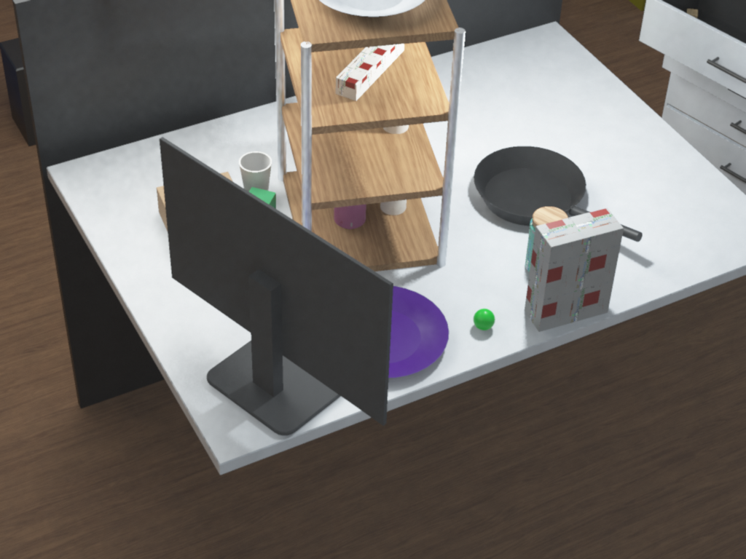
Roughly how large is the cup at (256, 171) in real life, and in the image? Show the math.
Real size ~ 6.2 cm
Endpoints: (240, 171), (270, 171)
Apparent size = 270 - 240 = 30 px
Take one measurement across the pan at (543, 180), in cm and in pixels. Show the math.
Real size ~ 22.6 cm
Endpoints: (479, 194), (582, 173)
Apparent size = sqrt((582 - 479)**2 + (194 - 173)**2) = 105 px
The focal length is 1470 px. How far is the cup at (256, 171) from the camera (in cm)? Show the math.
Depth = focal length * real size / apparent size = 1470 * 6.2 / 30 = 303.8 cm
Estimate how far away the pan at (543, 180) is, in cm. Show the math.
Depth = focal length * real size / apparent size = 1470 * 22.6 / 105 = 316.4 cm
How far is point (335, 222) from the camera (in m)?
3.051
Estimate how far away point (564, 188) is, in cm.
318.5
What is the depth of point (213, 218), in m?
2.586
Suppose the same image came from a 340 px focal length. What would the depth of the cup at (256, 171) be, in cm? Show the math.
Depth = focal length * real size / apparent size = 340 * 6.2 / 30 = 70.3 cm
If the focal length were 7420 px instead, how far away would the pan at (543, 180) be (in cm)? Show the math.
Depth = focal length * real size / apparent size = 7420 * 22.6 / 105 = 1597.1 cm
